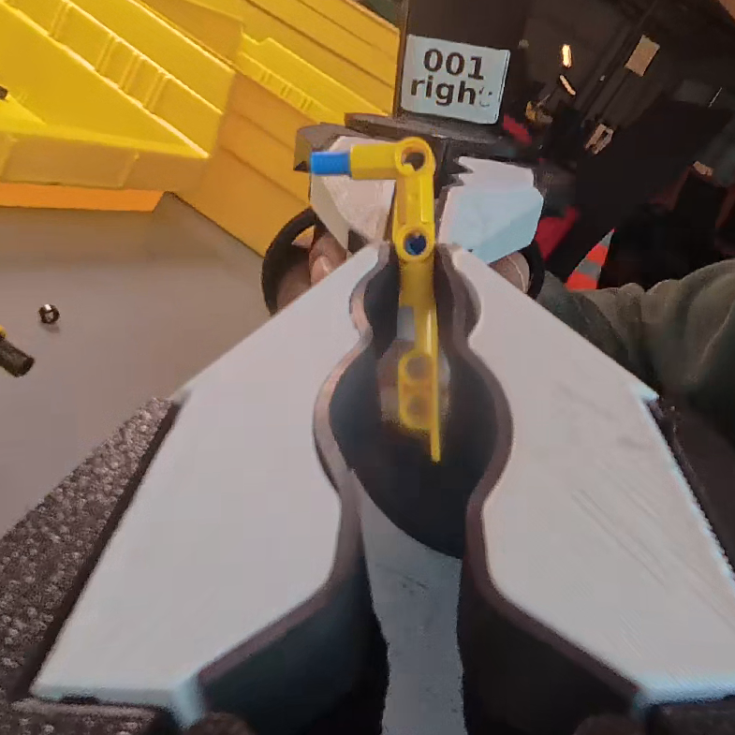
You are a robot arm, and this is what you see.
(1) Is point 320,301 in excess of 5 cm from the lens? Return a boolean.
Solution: true
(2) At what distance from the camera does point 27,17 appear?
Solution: around 51.7 cm
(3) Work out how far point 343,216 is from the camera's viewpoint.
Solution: around 17.8 cm
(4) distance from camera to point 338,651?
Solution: around 7.3 cm
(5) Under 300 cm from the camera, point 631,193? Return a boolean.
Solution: true
